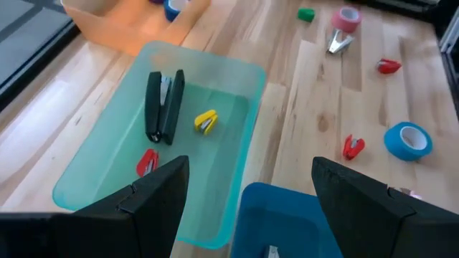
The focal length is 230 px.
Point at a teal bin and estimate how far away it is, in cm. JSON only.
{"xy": [224, 79], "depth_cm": 39.4}
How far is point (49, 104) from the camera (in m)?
0.357
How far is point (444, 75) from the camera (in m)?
0.496
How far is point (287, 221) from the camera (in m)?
0.310
